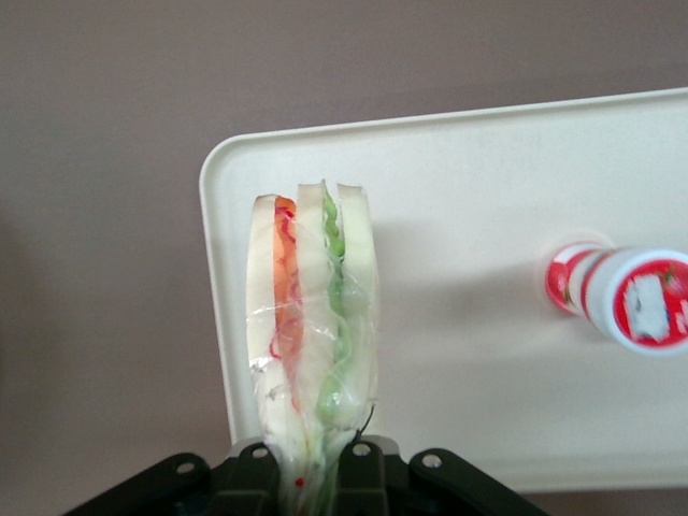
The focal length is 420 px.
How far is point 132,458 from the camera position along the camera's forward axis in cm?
32.3

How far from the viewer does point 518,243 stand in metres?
0.282

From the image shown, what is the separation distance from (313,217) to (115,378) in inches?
9.75

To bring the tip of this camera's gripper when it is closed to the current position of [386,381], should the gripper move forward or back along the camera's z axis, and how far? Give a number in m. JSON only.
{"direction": "forward", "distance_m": 0.135}

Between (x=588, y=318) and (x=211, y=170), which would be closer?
(x=588, y=318)

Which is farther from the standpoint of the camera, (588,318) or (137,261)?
(137,261)

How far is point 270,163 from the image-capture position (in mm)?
288

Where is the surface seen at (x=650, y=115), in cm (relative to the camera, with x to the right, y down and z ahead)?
(19.6, -9.6, 26.7)

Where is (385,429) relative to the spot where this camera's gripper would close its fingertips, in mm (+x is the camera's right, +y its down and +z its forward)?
(40, 68, 139)

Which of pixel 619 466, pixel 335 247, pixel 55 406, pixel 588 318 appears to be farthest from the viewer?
pixel 55 406

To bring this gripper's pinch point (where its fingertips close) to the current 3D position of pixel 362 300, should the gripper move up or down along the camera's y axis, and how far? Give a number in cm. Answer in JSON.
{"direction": "up", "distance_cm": 4.0}

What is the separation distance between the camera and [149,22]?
28.6 cm

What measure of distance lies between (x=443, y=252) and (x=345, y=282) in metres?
0.155

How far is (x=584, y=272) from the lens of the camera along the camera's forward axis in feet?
0.762

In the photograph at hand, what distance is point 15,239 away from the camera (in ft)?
1.017

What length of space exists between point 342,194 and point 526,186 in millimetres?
158

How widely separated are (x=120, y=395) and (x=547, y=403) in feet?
1.036

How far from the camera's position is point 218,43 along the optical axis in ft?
0.932

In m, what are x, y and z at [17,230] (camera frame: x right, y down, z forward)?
(-0.246, -0.025, 0.309)

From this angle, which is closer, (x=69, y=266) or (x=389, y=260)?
(x=389, y=260)

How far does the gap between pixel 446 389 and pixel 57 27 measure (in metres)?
0.374

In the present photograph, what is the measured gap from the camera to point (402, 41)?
27.5cm

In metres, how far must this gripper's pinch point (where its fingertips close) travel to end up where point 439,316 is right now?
0.149

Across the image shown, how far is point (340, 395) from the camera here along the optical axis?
12.3 centimetres

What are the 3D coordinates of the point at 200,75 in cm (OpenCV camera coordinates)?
(-10.2, -13.1, 28.7)

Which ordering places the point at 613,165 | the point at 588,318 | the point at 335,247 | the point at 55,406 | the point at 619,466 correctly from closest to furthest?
the point at 335,247
the point at 588,318
the point at 613,165
the point at 619,466
the point at 55,406
